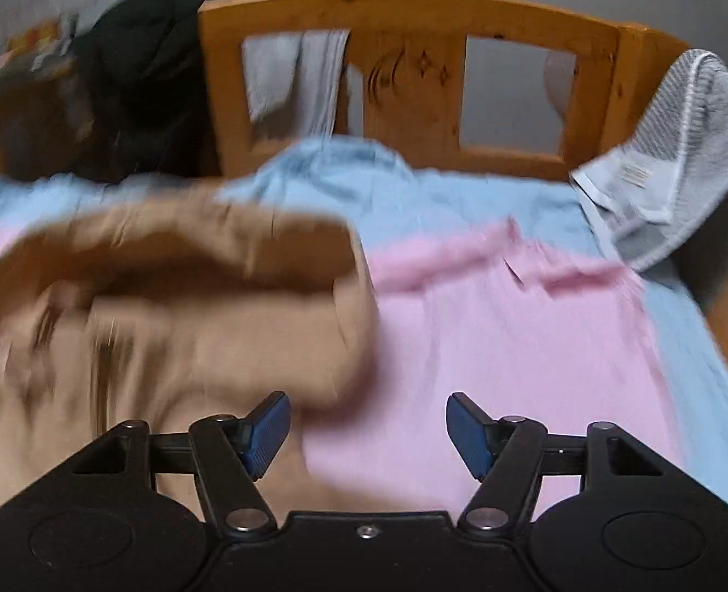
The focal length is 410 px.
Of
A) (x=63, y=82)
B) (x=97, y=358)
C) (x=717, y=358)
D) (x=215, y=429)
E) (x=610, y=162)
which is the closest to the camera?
(x=215, y=429)

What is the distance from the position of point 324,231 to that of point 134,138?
28.23 inches

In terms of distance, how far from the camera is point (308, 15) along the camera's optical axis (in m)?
0.390

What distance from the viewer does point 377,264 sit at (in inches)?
14.56

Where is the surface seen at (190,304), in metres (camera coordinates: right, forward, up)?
(-0.134, 0.299, -0.006)

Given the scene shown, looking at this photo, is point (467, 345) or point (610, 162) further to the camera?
point (610, 162)

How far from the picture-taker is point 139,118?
71.8 centimetres

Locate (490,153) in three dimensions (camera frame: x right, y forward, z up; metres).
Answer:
(0.163, 0.490, 0.185)

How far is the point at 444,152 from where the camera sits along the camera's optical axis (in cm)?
49.2

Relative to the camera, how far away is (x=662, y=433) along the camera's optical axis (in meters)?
0.223

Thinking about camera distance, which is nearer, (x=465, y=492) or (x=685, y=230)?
(x=465, y=492)

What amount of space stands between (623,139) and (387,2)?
32.7 cm

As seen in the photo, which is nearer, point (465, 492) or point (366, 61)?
point (465, 492)

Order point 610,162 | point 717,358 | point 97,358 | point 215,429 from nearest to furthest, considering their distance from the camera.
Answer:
point 215,429 → point 97,358 → point 717,358 → point 610,162

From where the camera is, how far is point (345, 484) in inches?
9.28

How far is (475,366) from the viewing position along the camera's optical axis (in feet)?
0.982

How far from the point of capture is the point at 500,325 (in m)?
0.328

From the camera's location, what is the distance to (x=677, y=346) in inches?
11.62

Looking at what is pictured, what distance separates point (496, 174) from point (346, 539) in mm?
519

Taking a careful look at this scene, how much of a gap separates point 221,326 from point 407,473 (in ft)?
0.564

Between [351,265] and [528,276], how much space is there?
0.176 meters

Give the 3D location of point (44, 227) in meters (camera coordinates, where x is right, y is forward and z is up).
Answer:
(-0.247, 0.242, 0.054)

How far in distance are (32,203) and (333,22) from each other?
517 mm
